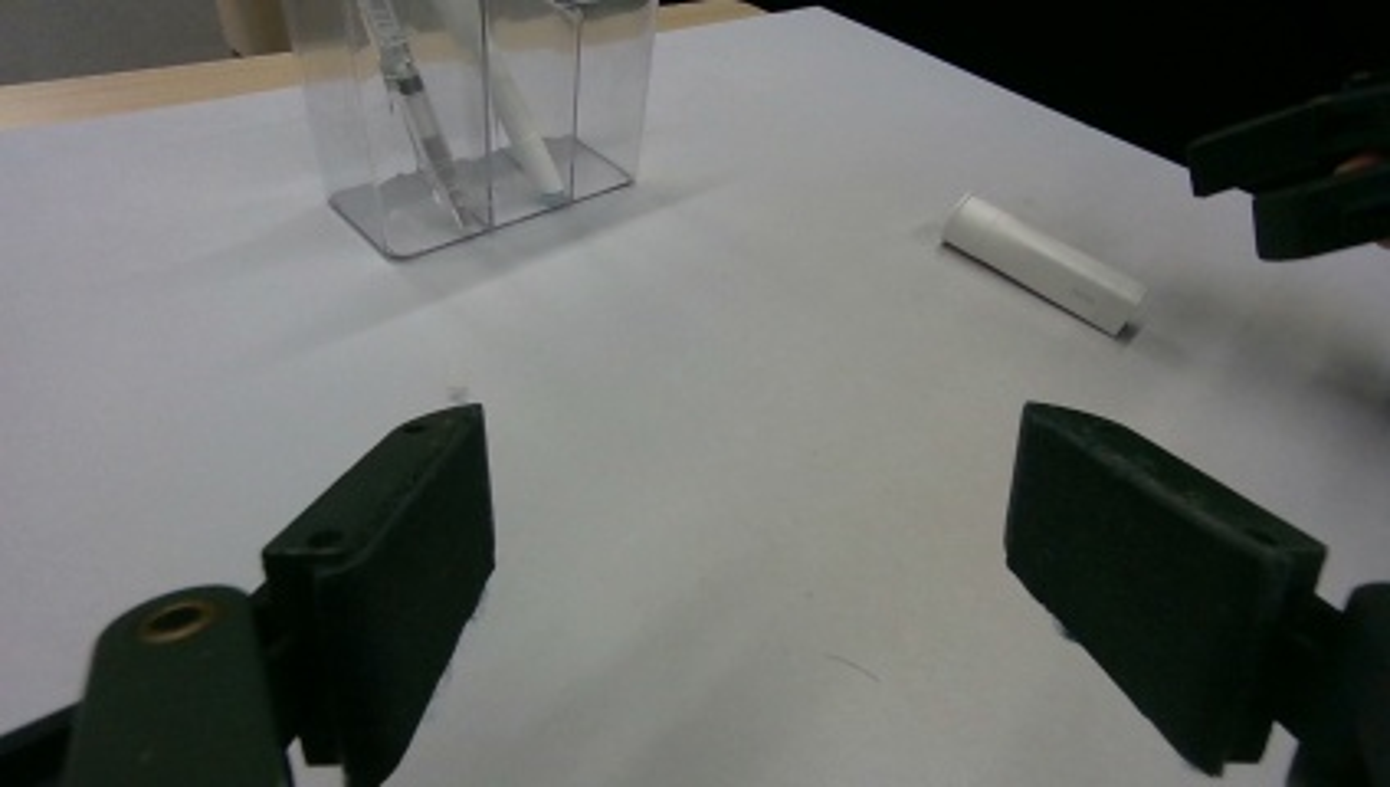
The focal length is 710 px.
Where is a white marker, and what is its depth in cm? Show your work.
Position in the image: (1070, 277)
Edges: (952, 217), (1135, 313)
Apparent size = sqrt((1135 - 952)^2 + (313 - 217)^2) = 207 px
Real size: about 8.7 cm
Depth = focal length * real size / apparent size = 710 * 8.7 / 207 = 29.8 cm
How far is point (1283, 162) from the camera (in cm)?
27.9
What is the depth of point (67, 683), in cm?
14.9
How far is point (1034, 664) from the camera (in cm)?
19.0
